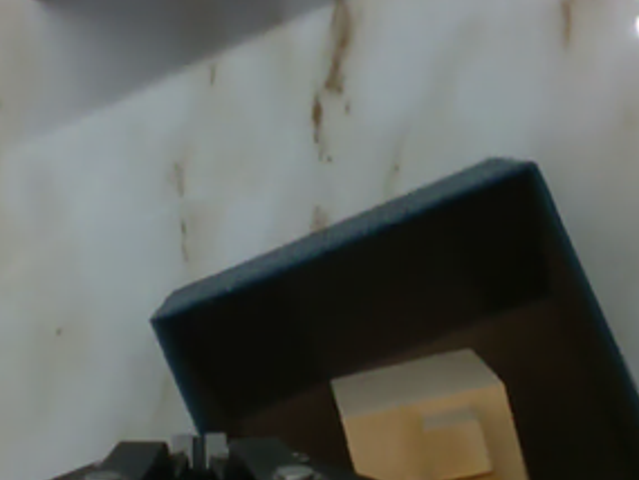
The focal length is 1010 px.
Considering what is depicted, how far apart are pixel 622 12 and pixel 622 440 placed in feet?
0.56

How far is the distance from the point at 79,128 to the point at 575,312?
0.696 feet

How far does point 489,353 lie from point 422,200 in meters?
0.09

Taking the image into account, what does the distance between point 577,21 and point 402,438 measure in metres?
0.18

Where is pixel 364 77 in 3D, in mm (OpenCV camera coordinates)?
(19, -68, 421)

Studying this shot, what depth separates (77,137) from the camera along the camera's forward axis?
16.51 inches

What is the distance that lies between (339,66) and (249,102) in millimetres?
40

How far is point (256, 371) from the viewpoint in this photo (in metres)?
0.43

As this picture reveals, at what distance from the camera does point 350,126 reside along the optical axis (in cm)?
42.3

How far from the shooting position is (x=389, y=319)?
0.43 meters

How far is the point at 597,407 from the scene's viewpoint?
17.09 inches

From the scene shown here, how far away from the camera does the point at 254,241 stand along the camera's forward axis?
427mm

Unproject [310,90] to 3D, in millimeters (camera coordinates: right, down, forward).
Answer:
(-4, -62, 421)

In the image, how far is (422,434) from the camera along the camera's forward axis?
35.9 centimetres

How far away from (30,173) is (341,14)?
0.15m

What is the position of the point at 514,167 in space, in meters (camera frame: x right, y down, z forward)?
(0.067, -0.025, 0.358)

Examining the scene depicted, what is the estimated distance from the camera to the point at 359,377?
1.390ft

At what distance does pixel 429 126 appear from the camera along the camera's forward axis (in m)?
0.42
